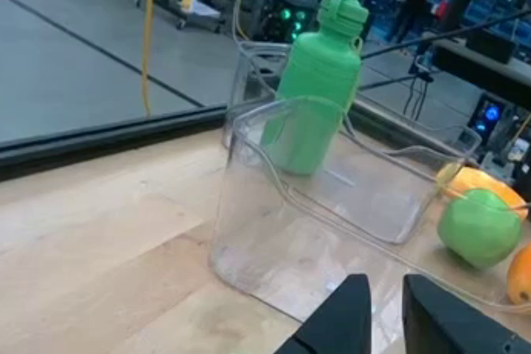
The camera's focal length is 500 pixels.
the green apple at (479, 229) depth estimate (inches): 19
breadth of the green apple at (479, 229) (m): 0.07
